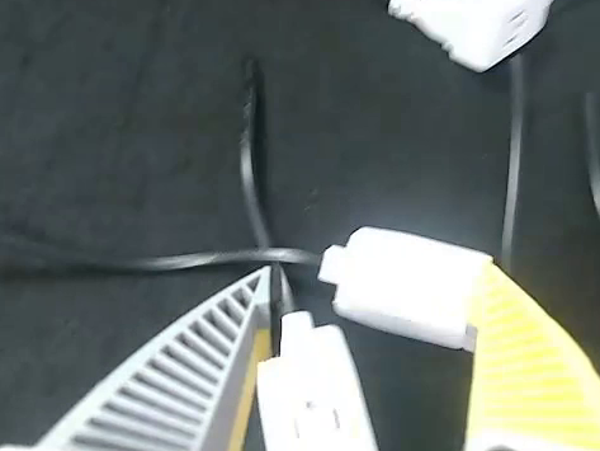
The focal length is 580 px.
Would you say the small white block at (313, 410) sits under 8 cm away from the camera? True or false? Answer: False
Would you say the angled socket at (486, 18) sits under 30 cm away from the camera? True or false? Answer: True
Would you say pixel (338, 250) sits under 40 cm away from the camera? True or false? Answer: True
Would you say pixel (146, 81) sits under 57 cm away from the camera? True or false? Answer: True
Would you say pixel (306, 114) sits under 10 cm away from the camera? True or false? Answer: False
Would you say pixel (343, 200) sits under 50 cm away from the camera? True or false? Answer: True
